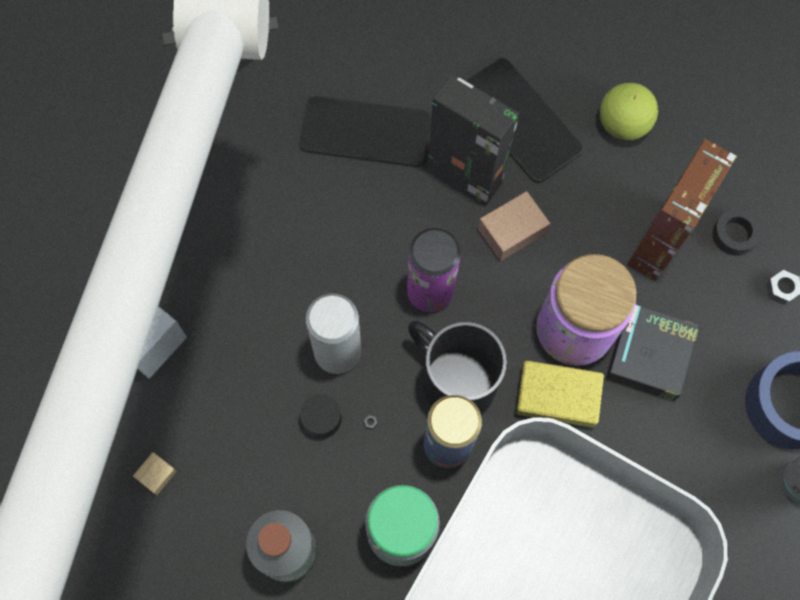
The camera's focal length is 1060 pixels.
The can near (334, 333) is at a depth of 106.8 centimeters.
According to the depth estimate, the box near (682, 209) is 107.9 centimeters from the camera.
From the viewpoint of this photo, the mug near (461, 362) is 119.4 centimeters away.
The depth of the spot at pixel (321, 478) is 115.6 centimeters.
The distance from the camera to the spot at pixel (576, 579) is 112.3 centimeters.
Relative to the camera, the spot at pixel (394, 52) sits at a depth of 132.0 centimeters.
